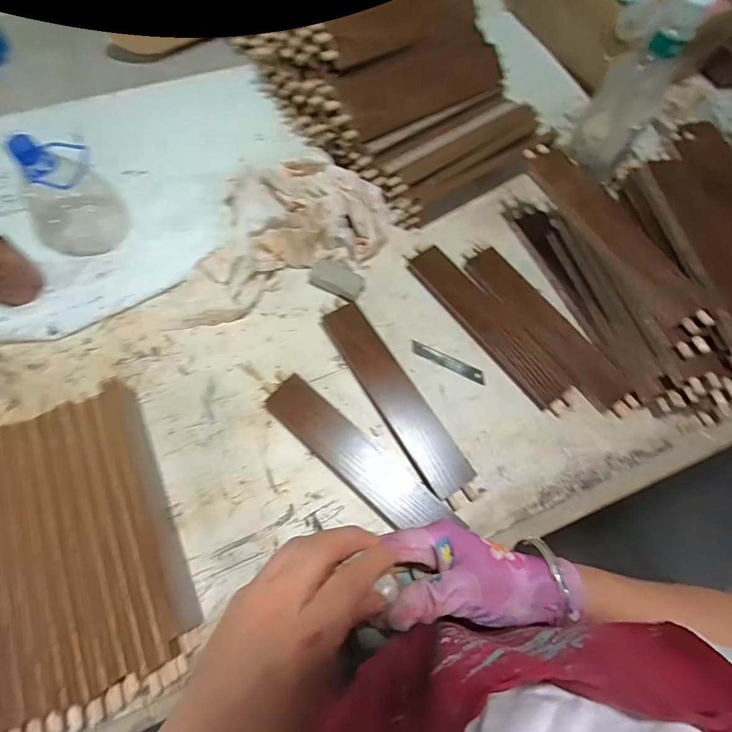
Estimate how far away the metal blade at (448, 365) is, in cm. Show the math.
Endpoints: (411, 345), (484, 379)
Real size ~ 10.1 cm
Size in the image = sqrt((484 - 411)**2 + (379 - 345)**2) = 81 px
Focal length ~ 410 px
Depth = focal length * real size / size in the image = 410 * 10.1 / 81 = 51.1 cm
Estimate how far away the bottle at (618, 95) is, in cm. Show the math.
Endpoints: (673, 30), (588, 173)
Real size ~ 21.2 cm
Size in the image = sqrt((673 - 588)**2 + (173 - 30)**2) = 166 px
Depth = focal length * real size / size in the image = 410 * 21.2 / 166 = 52.4 cm
